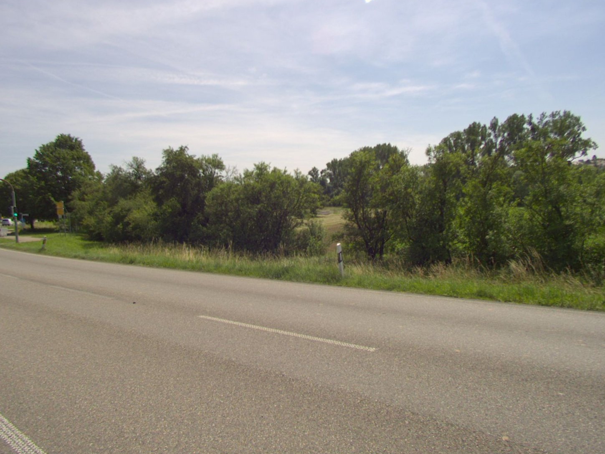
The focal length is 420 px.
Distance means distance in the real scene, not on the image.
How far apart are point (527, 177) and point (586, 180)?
66.8 inches

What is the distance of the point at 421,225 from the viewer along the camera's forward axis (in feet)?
57.4

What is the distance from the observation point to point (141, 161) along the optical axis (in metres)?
39.2

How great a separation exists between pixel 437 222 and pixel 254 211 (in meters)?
9.60

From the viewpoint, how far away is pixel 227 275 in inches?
505

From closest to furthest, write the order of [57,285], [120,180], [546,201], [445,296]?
[445,296] → [57,285] → [546,201] → [120,180]

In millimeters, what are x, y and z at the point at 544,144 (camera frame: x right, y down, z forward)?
(8094, -2694, 14752)

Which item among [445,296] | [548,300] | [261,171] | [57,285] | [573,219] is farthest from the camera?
[261,171]

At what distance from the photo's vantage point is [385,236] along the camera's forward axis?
19.3 m

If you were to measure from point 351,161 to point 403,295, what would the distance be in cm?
1083

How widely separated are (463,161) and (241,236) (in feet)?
41.0

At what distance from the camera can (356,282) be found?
33.6 ft

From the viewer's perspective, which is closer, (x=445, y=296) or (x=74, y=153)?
(x=445, y=296)

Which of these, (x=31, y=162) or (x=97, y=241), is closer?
(x=97, y=241)

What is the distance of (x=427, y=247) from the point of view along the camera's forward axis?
17.6m

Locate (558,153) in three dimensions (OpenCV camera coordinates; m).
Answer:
(8.81, -2.48, 15.19)

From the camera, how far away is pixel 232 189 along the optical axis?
2493 centimetres

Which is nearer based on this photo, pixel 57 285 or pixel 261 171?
pixel 57 285

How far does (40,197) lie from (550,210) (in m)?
62.4

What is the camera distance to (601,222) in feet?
45.4

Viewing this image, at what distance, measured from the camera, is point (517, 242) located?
1787cm

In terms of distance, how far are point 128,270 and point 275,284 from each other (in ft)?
22.4

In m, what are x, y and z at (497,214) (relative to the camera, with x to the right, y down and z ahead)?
(6.80, -0.43, 15.23)
